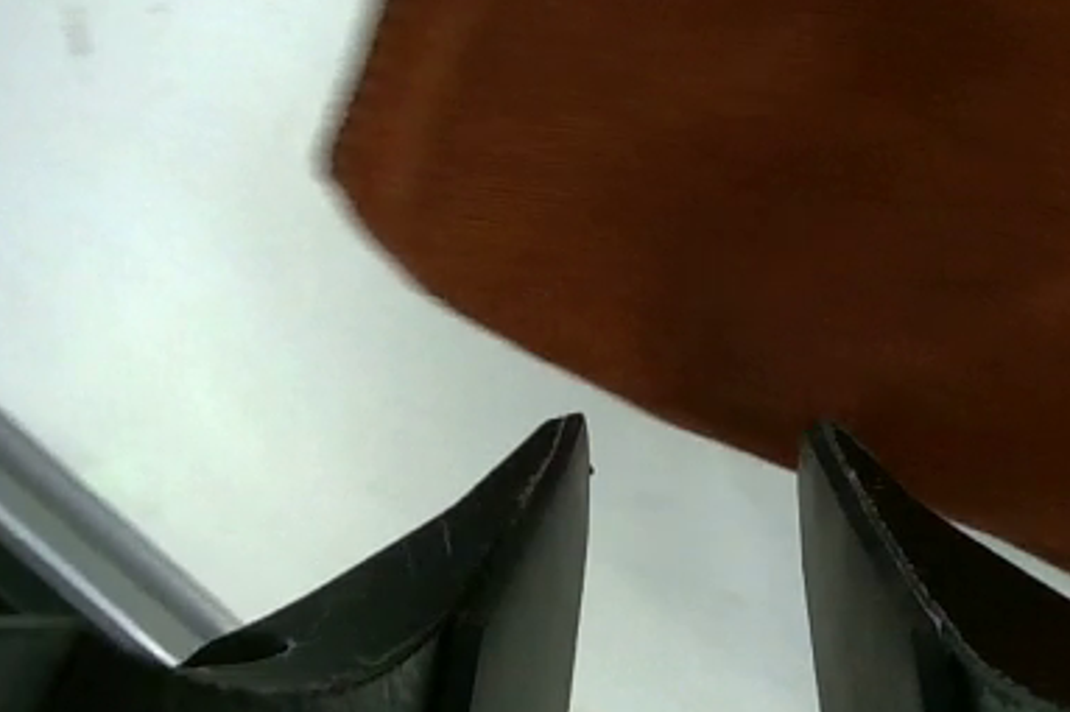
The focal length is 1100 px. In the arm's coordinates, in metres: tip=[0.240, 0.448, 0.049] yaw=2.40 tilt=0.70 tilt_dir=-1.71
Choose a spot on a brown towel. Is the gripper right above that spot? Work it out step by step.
Brown towel: pixel (1004, 51)
Spot straight below the gripper: (748, 396)
Offset right in the image ≈ 0.034 m
Offset up in the image ≈ 0.052 m
Image right, in the arm's axes = (cos(yaw), sin(yaw)) = (cos(2.40), sin(2.40)) = (-0.737, 0.675)
Image up, in the arm's axes = (-sin(yaw), cos(yaw)) = (-0.675, -0.737)
Move = offset right × image right + offset up × image up = 0.034 × (-0.737, 0.675) + 0.052 × (-0.675, -0.737) = (-0.060, -0.015) m
New position = tip + move = (0.240, 0.448) + (-0.060, -0.015) = (0.180, 0.433) m
Length of the move = √((-0.060)² + (-0.015)²) = 0.062 m
Lined up (within 0.02 m)? 0.062 ≥ 0.02, so no
